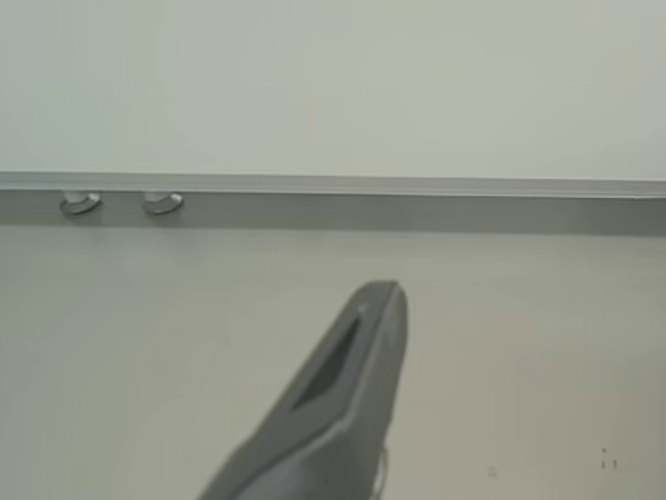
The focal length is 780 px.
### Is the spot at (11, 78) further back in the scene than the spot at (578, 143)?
yes

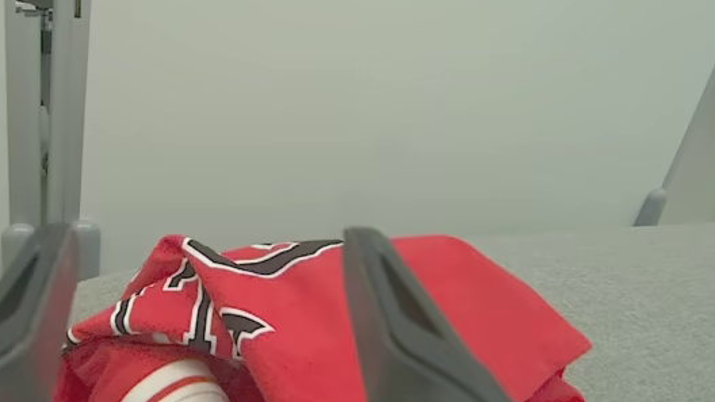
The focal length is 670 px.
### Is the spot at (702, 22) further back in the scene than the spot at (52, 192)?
yes

